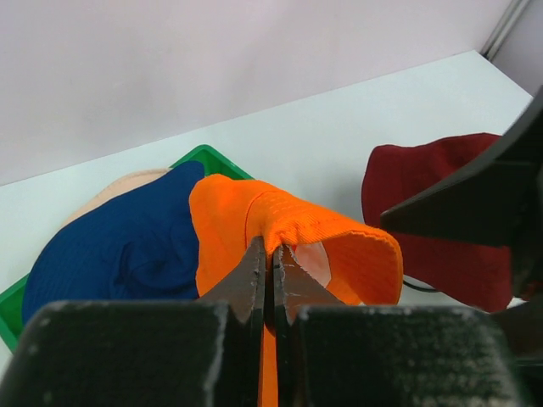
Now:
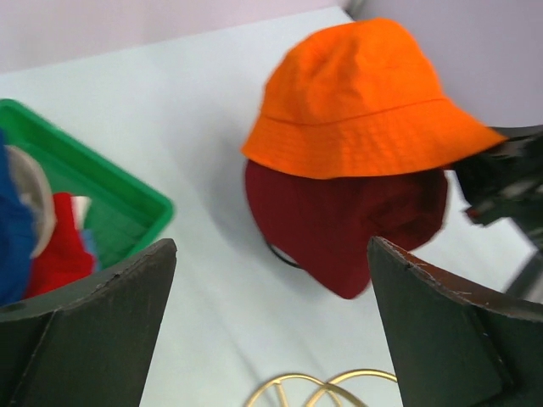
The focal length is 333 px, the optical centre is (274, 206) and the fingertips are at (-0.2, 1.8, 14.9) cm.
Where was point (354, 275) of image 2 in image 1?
[494, 289]
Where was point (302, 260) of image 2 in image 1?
[438, 282]
